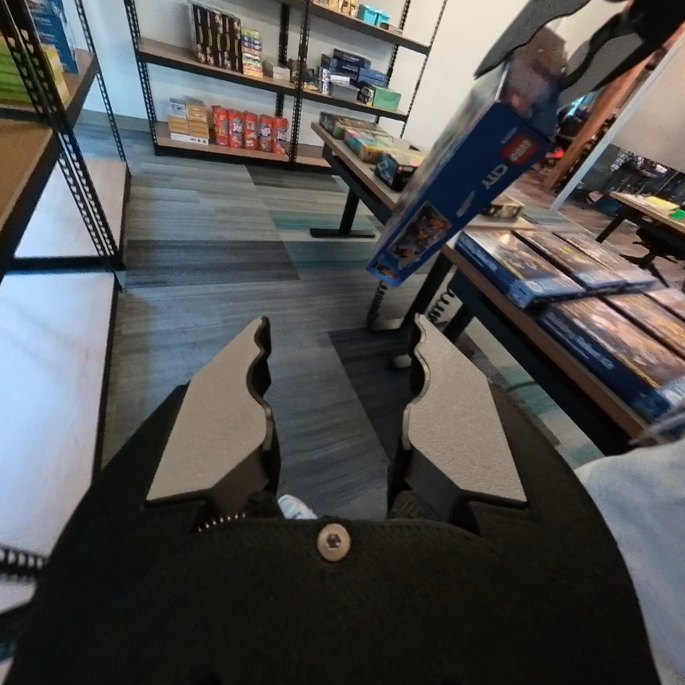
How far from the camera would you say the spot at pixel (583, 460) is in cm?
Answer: The spot at pixel (583, 460) sits 139 cm from the camera.
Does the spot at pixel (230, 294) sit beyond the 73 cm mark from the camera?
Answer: Yep.
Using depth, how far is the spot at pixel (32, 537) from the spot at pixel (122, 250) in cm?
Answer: The direct distance between the spot at pixel (32, 537) and the spot at pixel (122, 250) works out to 136 cm.
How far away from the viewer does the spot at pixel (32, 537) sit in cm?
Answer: The spot at pixel (32, 537) sits 71 cm from the camera.
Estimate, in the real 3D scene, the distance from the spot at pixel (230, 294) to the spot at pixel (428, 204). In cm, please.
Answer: The 3D distance between the spot at pixel (230, 294) and the spot at pixel (428, 204) comes to 144 cm.
